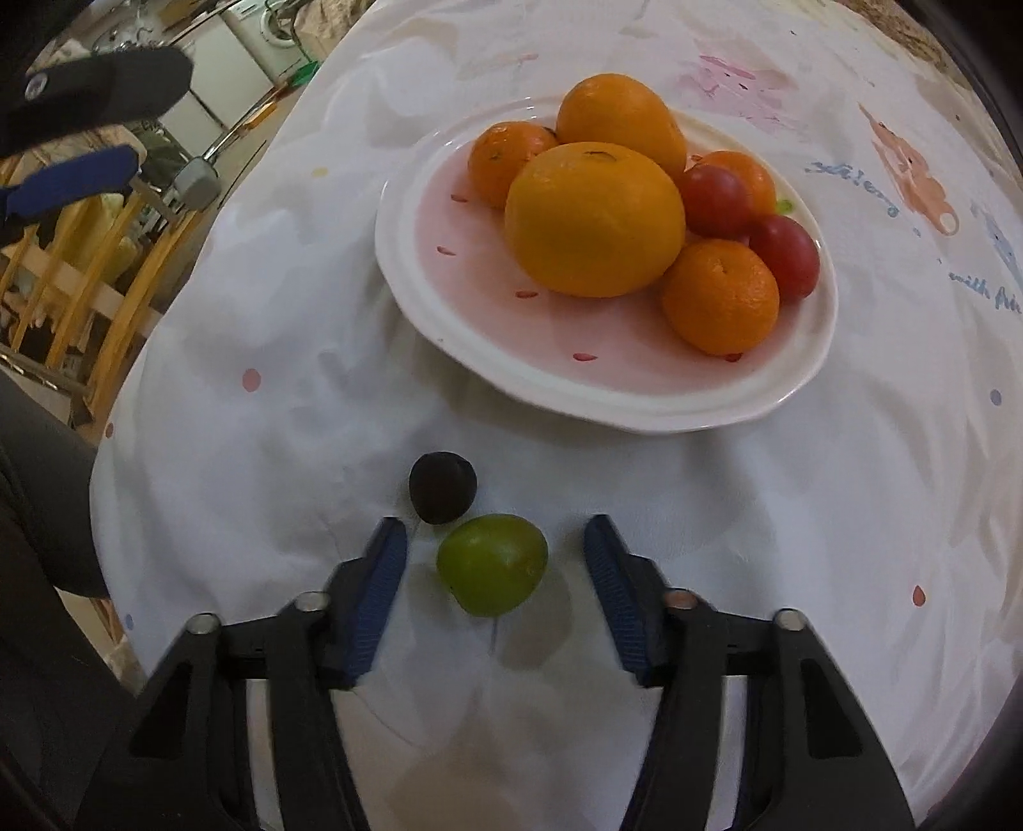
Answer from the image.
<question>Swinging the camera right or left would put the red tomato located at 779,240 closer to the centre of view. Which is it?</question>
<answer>Right</answer>
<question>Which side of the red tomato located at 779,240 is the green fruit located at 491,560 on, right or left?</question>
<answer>Left</answer>
